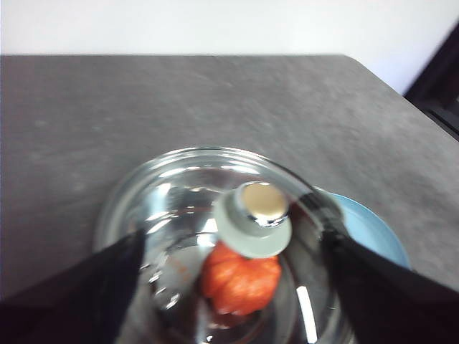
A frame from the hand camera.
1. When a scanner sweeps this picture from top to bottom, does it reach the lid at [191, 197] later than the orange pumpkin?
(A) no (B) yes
(A) no
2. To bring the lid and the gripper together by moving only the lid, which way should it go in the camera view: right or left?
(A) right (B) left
(A) right
